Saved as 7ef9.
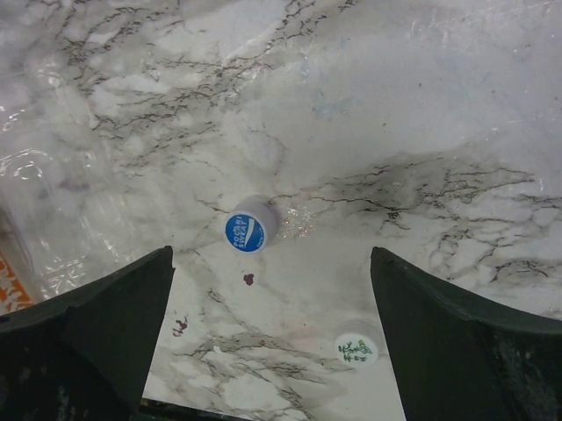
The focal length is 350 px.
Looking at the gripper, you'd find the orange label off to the left in this shot.
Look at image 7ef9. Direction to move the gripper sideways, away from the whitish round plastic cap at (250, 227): right.
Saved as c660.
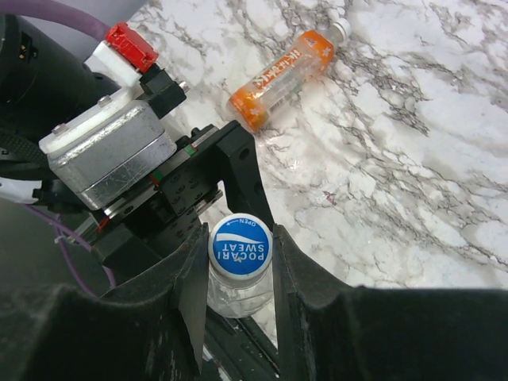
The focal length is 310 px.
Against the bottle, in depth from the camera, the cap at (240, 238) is closer.
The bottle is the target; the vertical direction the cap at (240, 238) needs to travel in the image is up.
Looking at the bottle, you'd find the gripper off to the left in this shot.
